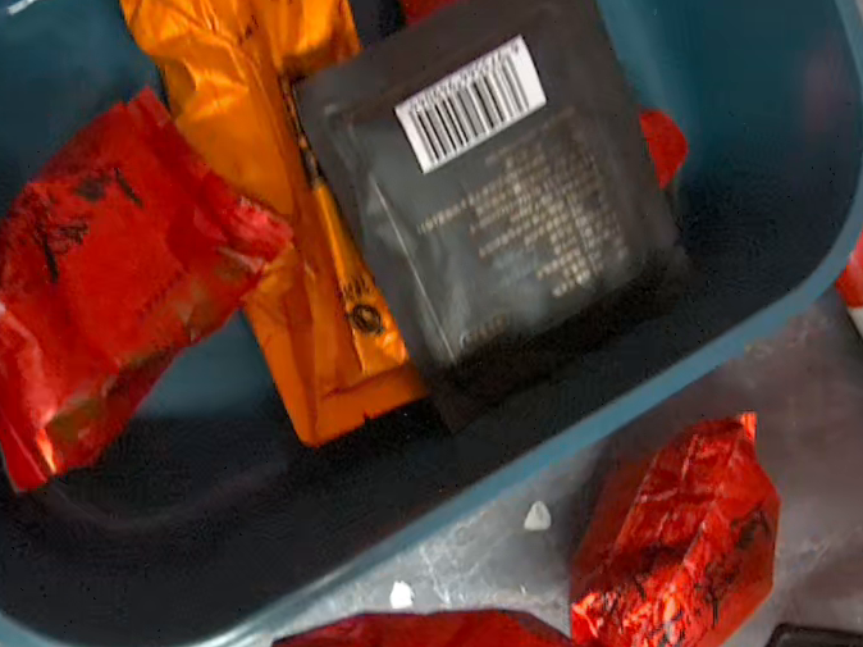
[request] Viewing this image upside down (turned, not mirrored), which side of the boxed red packet at (100, 288) is the black sachet at (487, 200) on, right or left?
[reply] left
[request] If you packed items into a bag while scanning the picture left to right, would the boxed red packet at (100, 288) go in after the black sachet at (487, 200)?
[reply] no
